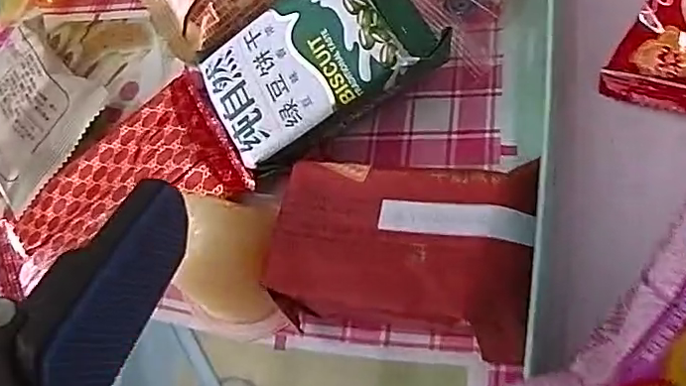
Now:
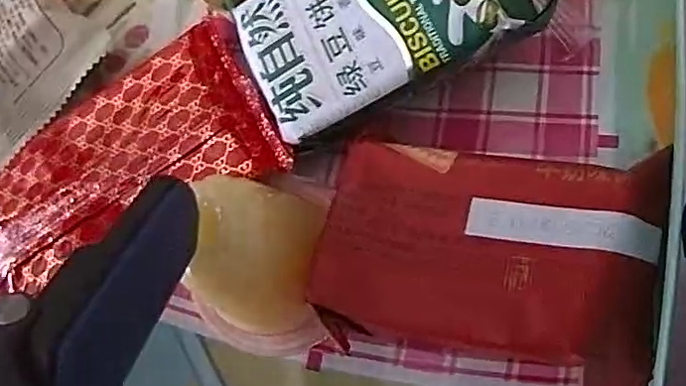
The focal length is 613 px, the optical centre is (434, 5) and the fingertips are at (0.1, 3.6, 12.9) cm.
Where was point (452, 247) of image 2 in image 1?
[368, 240]
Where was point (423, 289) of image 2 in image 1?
[347, 275]
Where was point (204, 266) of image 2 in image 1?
[190, 271]
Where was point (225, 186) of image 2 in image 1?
[203, 206]
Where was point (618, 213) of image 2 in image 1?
[498, 207]
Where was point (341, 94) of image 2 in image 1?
[283, 127]
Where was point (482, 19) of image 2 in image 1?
[385, 59]
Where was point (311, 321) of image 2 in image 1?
[273, 309]
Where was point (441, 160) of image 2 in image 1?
[358, 172]
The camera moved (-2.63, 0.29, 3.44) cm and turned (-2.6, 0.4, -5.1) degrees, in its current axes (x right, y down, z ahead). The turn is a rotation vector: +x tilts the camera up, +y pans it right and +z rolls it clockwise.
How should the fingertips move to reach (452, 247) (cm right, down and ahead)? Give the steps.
Match in image 1: (368, 240)
Lens distortion: too large to triangulate
Estimated depth ≈ 11.5 cm
Right of the camera ≈ 0.4 cm
Down from the camera ≈ 4.8 cm
Offset = (right, down, depth) - fingertips = (0.4, 4.8, 11.5) - (0.1, 3.6, 12.9) = (0.3, 1.2, -1.4) cm
Between the fingers? yes
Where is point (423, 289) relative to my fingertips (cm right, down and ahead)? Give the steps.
Match in image 1: (347, 275)
Lens distortion: too large to triangulate
Estimated depth ≈ 11.1 cm
Right of the camera ≈ -0.2 cm
Down from the camera ≈ 5.6 cm
Offset = (right, down, depth) - fingertips = (-0.2, 5.6, 11.1) - (0.1, 3.6, 12.9) = (-0.3, 2.0, -1.8) cm
Between the fingers? maybe
